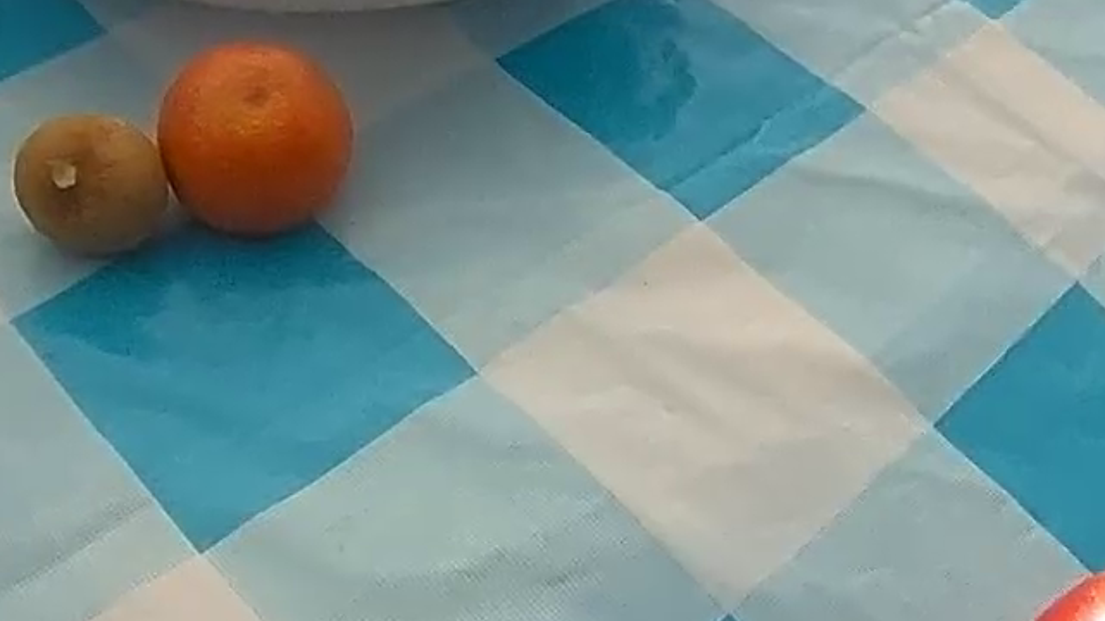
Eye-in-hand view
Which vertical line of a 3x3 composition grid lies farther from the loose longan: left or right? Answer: right
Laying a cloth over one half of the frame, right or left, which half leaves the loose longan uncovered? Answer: right
